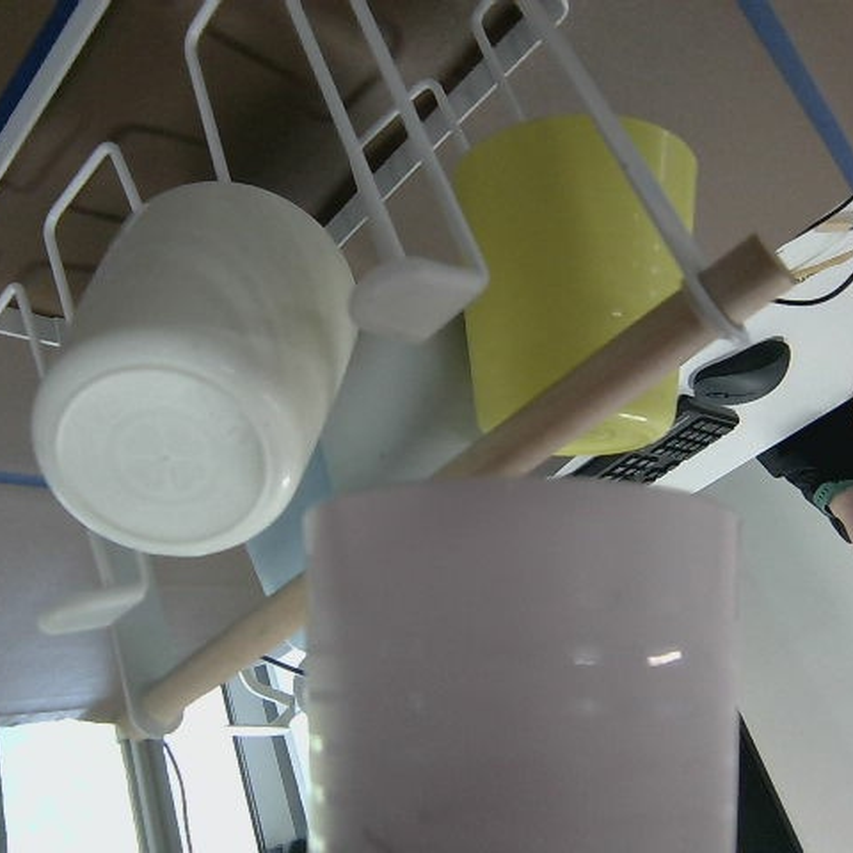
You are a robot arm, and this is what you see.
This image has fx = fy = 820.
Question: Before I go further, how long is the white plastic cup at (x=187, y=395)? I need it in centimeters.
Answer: 9.7

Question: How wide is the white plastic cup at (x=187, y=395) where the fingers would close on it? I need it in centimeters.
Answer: 5.8

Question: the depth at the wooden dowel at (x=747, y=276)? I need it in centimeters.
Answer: 16.2

